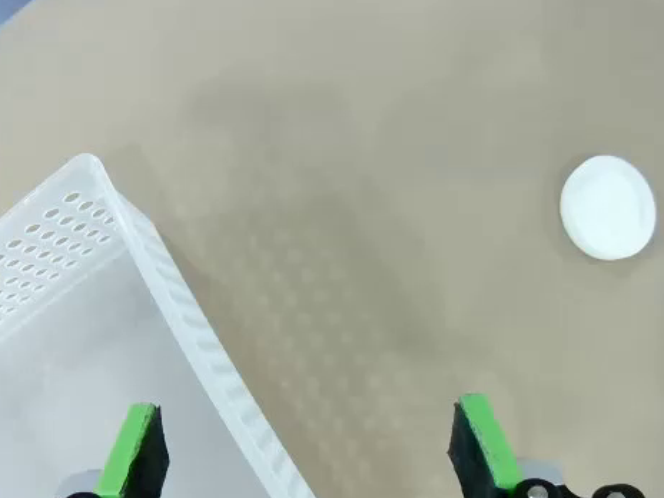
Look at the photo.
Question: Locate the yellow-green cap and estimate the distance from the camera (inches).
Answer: can't see any yellow-green cap

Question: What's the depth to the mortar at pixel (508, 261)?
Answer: mortar not found

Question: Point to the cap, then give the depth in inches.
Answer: (606, 208), 9.5 in

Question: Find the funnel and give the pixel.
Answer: no funnel in view

